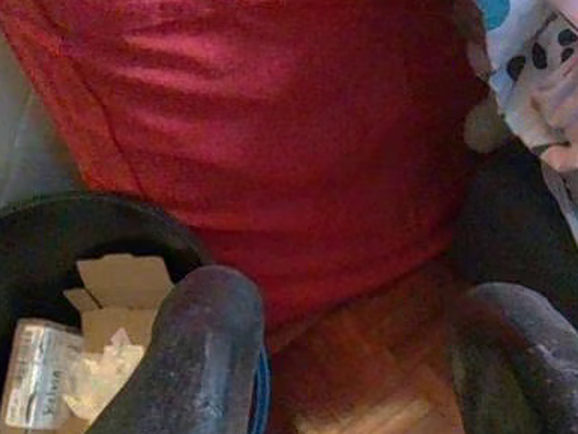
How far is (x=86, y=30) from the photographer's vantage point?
1.148ft

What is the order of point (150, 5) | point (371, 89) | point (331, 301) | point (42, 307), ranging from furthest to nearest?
point (331, 301)
point (42, 307)
point (371, 89)
point (150, 5)

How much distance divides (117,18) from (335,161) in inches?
9.40

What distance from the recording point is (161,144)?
0.445 meters

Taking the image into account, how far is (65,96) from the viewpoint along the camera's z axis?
0.403 metres

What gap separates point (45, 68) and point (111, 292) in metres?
0.267

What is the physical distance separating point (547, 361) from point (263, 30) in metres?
0.358

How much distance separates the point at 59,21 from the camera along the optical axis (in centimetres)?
34.2

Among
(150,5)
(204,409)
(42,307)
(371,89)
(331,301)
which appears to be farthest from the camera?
(331,301)

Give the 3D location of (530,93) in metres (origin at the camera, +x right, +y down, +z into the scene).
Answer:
(0.174, -0.089, 0.438)

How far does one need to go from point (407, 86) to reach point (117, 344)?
0.370 metres

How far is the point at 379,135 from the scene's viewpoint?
0.540m

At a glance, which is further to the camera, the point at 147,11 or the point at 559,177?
the point at 559,177

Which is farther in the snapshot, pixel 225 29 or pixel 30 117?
pixel 30 117

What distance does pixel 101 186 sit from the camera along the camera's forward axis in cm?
50.3

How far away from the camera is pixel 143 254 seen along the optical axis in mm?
551

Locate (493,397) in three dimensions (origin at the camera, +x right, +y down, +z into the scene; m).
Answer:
(0.029, 0.026, 0.083)

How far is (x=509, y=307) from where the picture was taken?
0.283 ft

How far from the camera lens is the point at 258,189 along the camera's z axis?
0.515 m

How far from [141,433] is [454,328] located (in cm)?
6.0

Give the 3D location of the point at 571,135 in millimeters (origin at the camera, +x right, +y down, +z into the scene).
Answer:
(187, -54, 399)

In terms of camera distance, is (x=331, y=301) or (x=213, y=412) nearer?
(x=213, y=412)

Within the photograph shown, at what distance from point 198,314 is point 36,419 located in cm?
56.0
